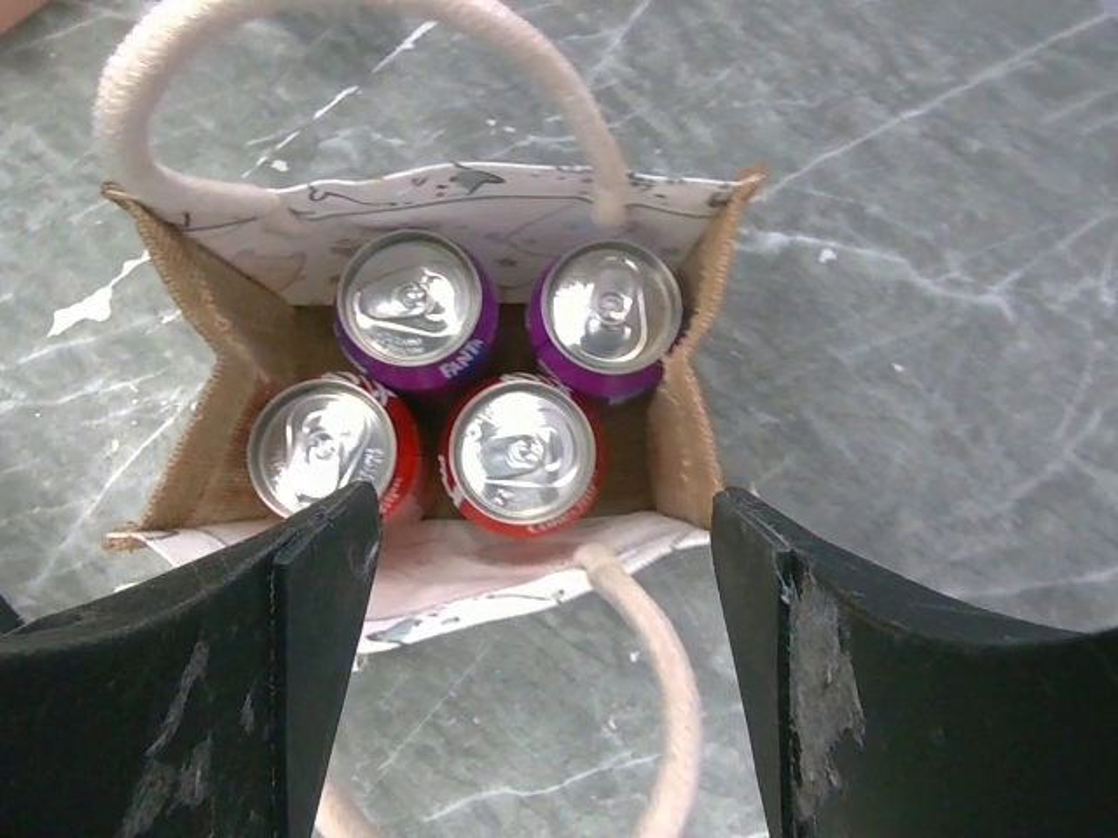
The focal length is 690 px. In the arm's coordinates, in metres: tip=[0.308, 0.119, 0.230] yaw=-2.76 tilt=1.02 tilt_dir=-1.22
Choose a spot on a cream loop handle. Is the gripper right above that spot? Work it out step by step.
Cream loop handle: pixel (130, 138)
Where the gripper would land: (547, 497)
Offset right in the picture ≈ -0.097 m
Offset up in the picture ≈ 0.077 m
Picture right, in the arm's axes = (cos(yaw), sin(yaw)) = (cos(-2.76), sin(-2.76)) = (-0.928, -0.372)
Picture up, in the arm's axes = (-sin(yaw), cos(yaw)) = (0.372, -0.928)
Move = offset right × picture right + offset up × picture up = -0.097 × (-0.928, -0.372) + 0.077 × (0.372, -0.928) = (0.119, -0.035) m
Goal = tip + move = (0.308, 0.119) + (0.119, -0.035) = (0.427, 0.084) m
Length of the move = √(0.119² + (-0.035)²) = 0.124 m
Lined up (within 0.02 m)? 0.124 ≥ 0.02, so no
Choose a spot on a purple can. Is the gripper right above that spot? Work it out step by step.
Purple can: pixel (416, 301)
Where the gripper would land: (547, 497)
Offset right in the picture ≈ -0.051 m
Offset up in the picture ≈ 0.073 m
Picture right, in the arm's axes = (cos(yaw), sin(yaw)) = (cos(-2.76), sin(-2.76)) = (-0.928, -0.372)
Picture up, in the arm's axes = (-sin(yaw), cos(yaw)) = (0.372, -0.928)
Move = offset right × picture right + offset up × picture up = -0.051 × (-0.928, -0.372) + 0.073 × (0.372, -0.928) = (0.074, -0.049) m
Goal = tip + move = (0.308, 0.119) + (0.074, -0.049) = (0.382, 0.070) m
Length of the move = √(0.074² + (-0.049)²) = 0.089 m
Lined up (within 0.02 m)? 0.089 ≥ 0.02, so no
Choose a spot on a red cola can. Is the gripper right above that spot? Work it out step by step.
Red cola can: pixel (521, 453)
Where the gripper would land: (547, 497)
Offset right in the picture ≈ -0.011 m
Offset up in the picture ≈ 0.016 m
Picture right, in the arm's axes = (cos(yaw), sin(yaw)) = (cos(-2.76), sin(-2.76)) = (-0.928, -0.372)
Picture up, in the arm's axes = (-sin(yaw), cos(yaw)) = (0.372, -0.928)
Move = offset right × picture right + offset up × picture up = -0.011 × (-0.928, -0.372) + 0.016 × (0.372, -0.928) = (0.016, -0.011) m
Goal = tip + move = (0.308, 0.119) + (0.016, -0.011) = (0.324, 0.108) m
Length of the move = √(0.016² + (-0.011)²) = 0.019 m
Lined up (within 0.02 m)? 0.019 < 0.02, so yes
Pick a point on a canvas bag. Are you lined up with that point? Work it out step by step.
Canvas bag: pixel (250, 257)
Where the gripper would land: (547, 497)
Offset right in the picture ≈ -0.123 m
Offset up in the picture ≈ 0.097 m
Picture right, in the arm's axes = (cos(yaw), sin(yaw)) = (cos(-2.76), sin(-2.76)) = (-0.928, -0.372)
Picture up, in the arm's axes = (-sin(yaw), cos(yaw)) = (0.372, -0.928)
Move = offset right × picture right + offset up × picture up = -0.123 × (-0.928, -0.372) + 0.097 × (0.372, -0.928) = (0.150, -0.044) m
Goal = tip + move = (0.308, 0.119) + (0.150, -0.044) = (0.458, 0.075) m
Length of the move = √(0.150² + (-0.044)²) = 0.156 m
Lined up (within 0.02 m)? 0.156 ≥ 0.02, so no
